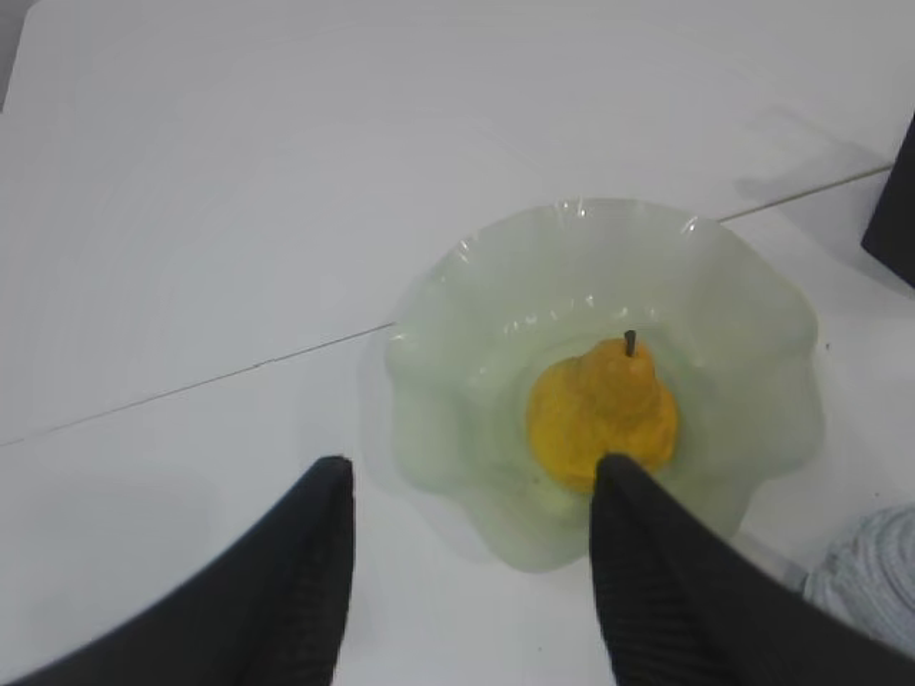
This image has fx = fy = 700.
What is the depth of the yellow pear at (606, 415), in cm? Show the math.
True size ≈ 7.0 cm
Endpoints: (534, 451), (665, 387)
Apparent size = √((665 - 534)² + (451 - 387)²) = 146 px
Distance from the camera = focal length × true size / apparent size = 700 × 7.0 / 146 = 33.6 cm
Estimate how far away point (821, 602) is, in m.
0.230
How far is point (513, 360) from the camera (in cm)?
42.3
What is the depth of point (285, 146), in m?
0.595
